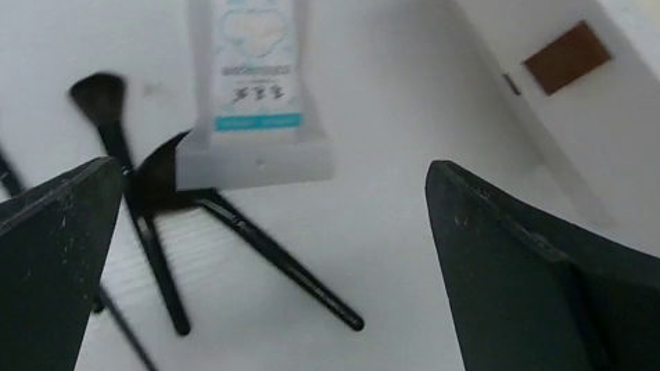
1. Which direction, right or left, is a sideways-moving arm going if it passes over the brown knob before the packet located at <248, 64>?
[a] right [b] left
[b]
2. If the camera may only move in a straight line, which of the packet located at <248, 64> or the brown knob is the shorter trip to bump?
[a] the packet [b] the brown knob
[b]
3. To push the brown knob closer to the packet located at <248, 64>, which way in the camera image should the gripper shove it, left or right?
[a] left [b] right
[a]
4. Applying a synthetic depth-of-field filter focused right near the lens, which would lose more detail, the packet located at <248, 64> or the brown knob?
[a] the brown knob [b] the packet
[b]
